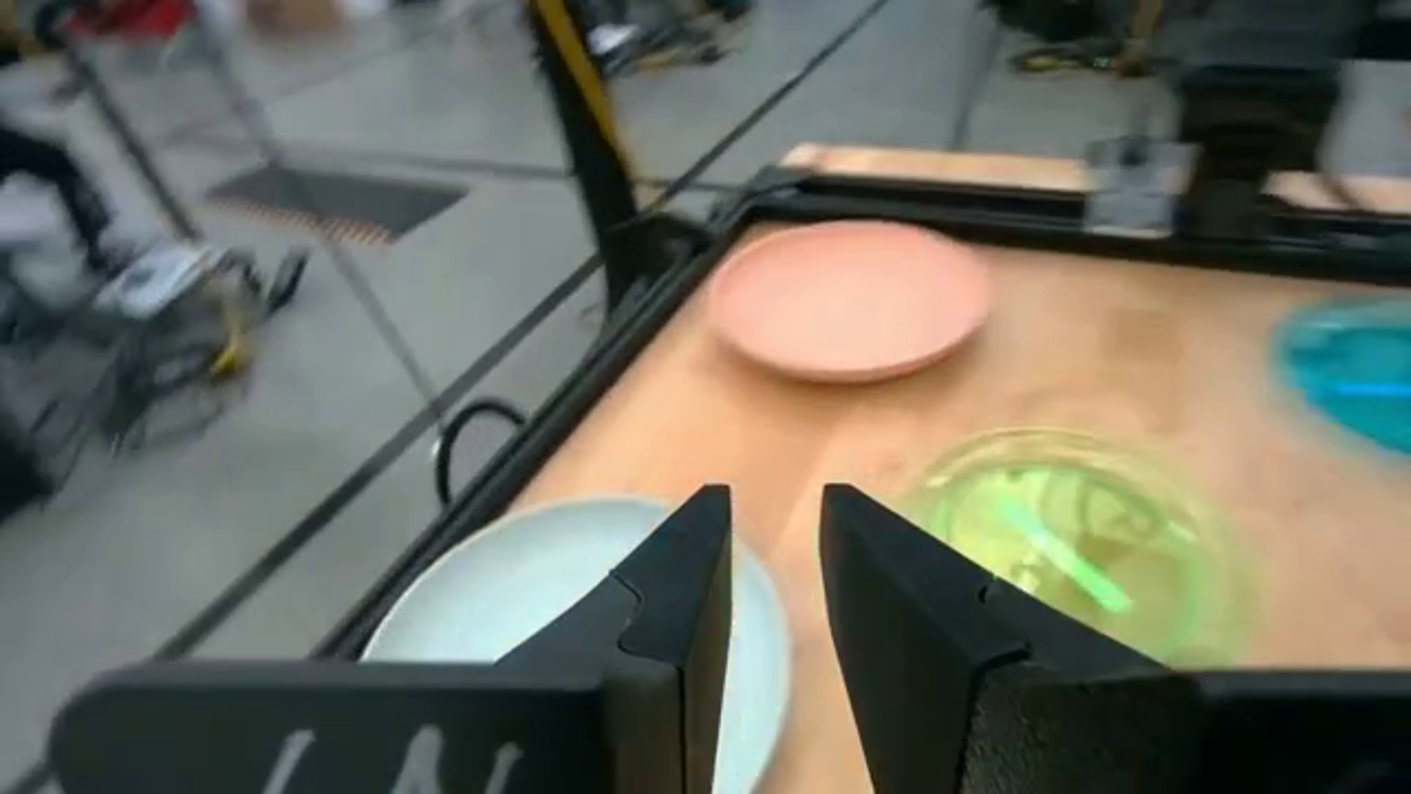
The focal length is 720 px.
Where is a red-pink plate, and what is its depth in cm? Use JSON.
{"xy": [845, 298], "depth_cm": 54.8}
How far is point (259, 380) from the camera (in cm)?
218.7
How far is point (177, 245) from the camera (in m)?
2.454
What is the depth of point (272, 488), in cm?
180.6
